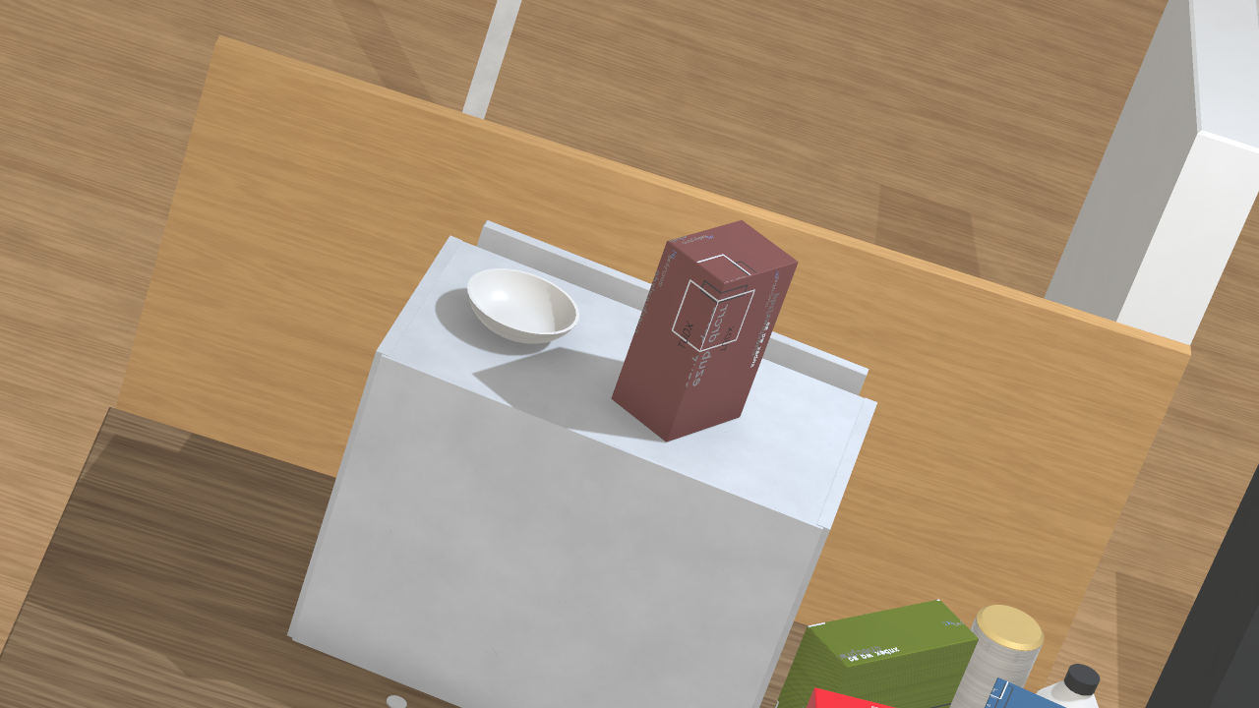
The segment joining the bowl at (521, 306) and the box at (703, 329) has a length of 0.23 metres.
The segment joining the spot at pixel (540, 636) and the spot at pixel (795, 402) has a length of 0.31 metres.
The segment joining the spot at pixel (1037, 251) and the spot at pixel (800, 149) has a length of 0.41 metres.
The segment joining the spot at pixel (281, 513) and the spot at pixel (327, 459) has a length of 0.31 metres.
